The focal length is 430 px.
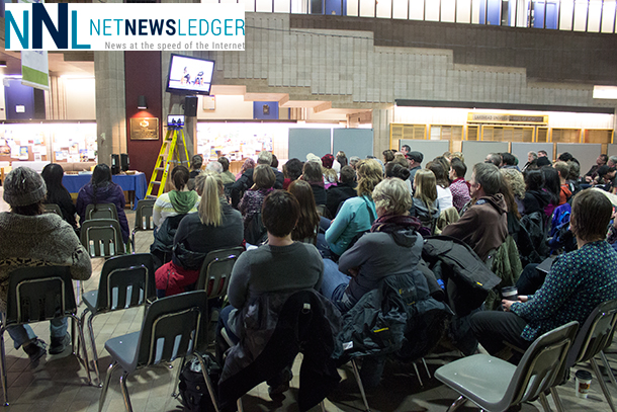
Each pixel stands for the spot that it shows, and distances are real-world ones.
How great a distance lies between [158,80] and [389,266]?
11.7m

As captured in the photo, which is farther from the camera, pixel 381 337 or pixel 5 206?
pixel 5 206

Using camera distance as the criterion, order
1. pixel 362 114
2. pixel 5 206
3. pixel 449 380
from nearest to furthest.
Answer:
pixel 449 380 < pixel 5 206 < pixel 362 114

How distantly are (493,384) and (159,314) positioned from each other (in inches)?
68.6

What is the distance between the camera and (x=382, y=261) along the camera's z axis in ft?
8.55

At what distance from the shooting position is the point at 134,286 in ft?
9.91

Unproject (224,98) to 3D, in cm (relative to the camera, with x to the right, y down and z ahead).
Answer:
(-392, -498, 1988)

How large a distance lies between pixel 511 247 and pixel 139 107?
1157 centimetres

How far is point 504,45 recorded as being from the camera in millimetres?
14883

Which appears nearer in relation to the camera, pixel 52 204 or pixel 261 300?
pixel 261 300

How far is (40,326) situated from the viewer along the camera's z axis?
3938mm

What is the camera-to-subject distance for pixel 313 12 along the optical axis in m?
14.1

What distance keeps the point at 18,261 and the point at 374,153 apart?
1138 cm

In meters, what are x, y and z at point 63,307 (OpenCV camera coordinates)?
(-1.65, 0.68, 2.87)

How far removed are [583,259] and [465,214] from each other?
1.20 meters

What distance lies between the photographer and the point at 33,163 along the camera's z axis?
15.1m

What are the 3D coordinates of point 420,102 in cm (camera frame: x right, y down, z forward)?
(350, -323, 1339)

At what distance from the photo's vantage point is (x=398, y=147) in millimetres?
13406

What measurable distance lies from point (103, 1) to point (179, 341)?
1308cm

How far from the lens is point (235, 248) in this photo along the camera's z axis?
327 cm

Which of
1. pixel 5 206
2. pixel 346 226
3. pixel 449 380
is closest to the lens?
pixel 449 380

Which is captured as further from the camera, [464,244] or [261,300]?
[464,244]

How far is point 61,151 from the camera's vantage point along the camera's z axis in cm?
1556
